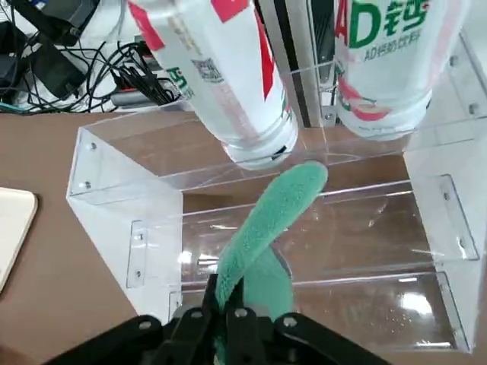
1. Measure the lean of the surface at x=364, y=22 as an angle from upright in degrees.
2°
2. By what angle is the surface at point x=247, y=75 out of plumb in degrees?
1°
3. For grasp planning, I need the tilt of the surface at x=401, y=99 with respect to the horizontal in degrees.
90°
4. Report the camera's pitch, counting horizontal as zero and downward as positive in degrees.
63°
